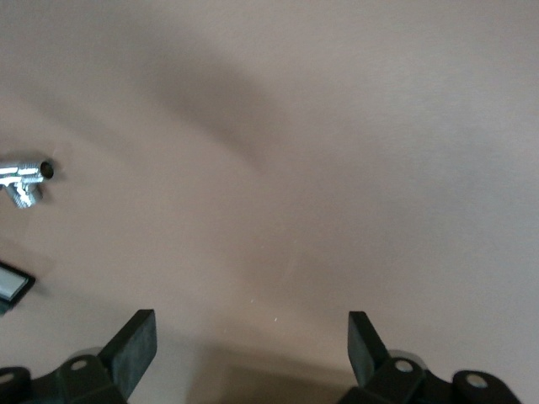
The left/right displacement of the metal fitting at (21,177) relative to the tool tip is 18.0 cm left.
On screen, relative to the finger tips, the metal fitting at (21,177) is higher.
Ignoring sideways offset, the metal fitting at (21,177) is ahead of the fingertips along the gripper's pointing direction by 8.8 cm.
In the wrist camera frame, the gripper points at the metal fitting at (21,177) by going up.
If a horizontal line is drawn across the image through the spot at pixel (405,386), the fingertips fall above it.
